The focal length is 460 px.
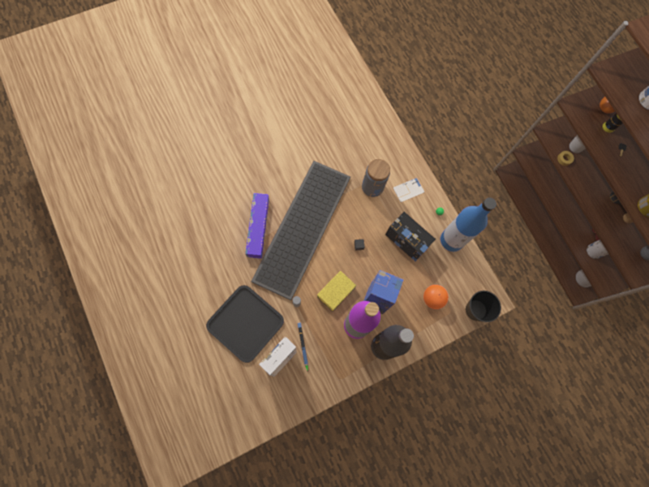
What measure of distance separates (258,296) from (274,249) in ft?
0.482

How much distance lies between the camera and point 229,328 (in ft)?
4.318

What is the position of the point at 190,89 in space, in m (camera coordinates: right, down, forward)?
(-0.446, -0.511, 1.542)

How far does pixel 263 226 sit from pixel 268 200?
3.41 inches

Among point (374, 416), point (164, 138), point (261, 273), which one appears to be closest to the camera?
point (261, 273)

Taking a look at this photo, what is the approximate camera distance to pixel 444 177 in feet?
7.515

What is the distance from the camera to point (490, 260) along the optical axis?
2.174 metres

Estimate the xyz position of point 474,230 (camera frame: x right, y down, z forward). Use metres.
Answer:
(0.398, -0.036, 1.234)

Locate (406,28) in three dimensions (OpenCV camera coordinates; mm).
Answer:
(448, -1183, 2547)

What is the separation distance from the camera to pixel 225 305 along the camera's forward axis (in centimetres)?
133.5

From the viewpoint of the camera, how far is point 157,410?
124.7 cm

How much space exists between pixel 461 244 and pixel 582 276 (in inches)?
43.05

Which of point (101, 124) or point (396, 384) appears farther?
point (396, 384)

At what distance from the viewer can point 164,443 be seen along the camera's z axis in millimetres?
1223

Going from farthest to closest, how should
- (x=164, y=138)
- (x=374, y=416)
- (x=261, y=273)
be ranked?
(x=374, y=416) > (x=164, y=138) > (x=261, y=273)

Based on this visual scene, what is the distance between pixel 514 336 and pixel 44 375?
2028 mm

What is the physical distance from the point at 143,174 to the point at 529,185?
1788 mm

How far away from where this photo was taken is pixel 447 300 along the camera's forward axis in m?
1.323

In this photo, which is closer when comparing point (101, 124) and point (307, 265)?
point (307, 265)

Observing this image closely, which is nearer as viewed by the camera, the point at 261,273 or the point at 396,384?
the point at 261,273

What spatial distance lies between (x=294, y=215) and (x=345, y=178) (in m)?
0.203

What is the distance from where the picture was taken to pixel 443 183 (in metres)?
2.281

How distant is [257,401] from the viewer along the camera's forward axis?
1.265m
